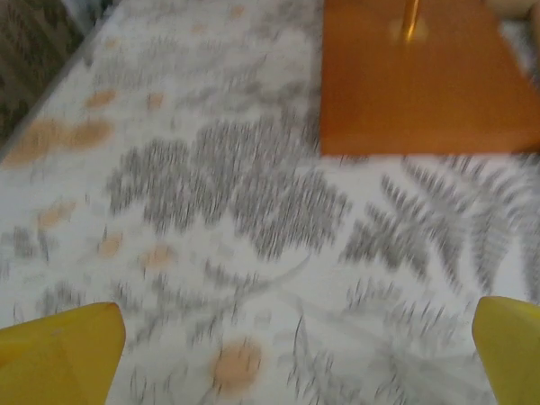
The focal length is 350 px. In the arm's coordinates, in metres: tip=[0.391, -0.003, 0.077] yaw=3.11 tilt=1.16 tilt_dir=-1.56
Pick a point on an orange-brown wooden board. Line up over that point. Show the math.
Orange-brown wooden board: pixel (448, 92)
Spot straight below the gripper: (311, 370)
Error right in the image ≈ 0.086 m
Error up in the image ≈ 0.138 m
Image right, in the arm's axes = (cos(yaw), sin(yaw)) = (cos(3.11), sin(3.11)) = (-1.000, 0.032)
Image up, in the arm's axes = (-sin(yaw), cos(yaw)) = (-0.032, -1.000)
Move = error right × image right + error up × image up = 0.086 × (-1.000, 0.032) + 0.138 × (-0.032, -1.000) = (-0.090, -0.135) m
New position = tip + move = (0.391, -0.003) + (-0.090, -0.135) = (0.301, -0.138) m
Length of the move = √((-0.090)² + (-0.135)²) = 0.162 m
Lined up already (within 0.02 m)? 0.162 ≥ 0.02, so no
